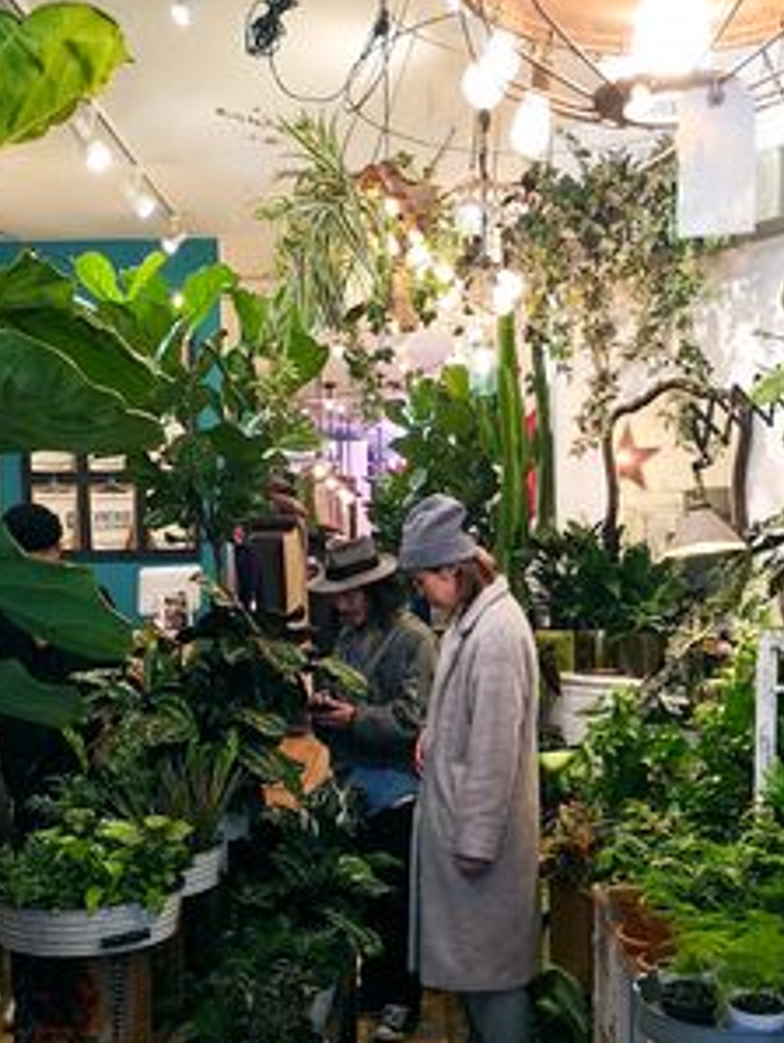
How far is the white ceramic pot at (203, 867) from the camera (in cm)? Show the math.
Edges: (222, 843), (183, 899)
Actual span ≈ 16.6 cm
Span in the image = √((222 − 183)² + (899 − 843)²) = 68 px
Focal length ≈ 1360 px
Distance from the camera = focal length × actual span / span in the image = 1360 × 16.6 / 68 = 332.0 cm
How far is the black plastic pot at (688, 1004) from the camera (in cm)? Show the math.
Edges: (660, 1000), (717, 1000)
Actual span ≈ 10.0 cm
Span in the image = 717 − 660 = 57 px
Distance from the camera = focal length × actual span / span in the image = 1360 × 10.0 / 57 = 238.6 cm
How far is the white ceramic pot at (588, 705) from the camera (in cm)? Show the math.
Edges: (566, 746), (639, 678)
Actual span ≈ 36.0 cm
Span in the image = √((639 − 566)² + (746 − 678)²) = 100 px
Distance from the camera = focal length × actual span / span in the image = 1360 × 36.0 / 100 = 489.6 cm
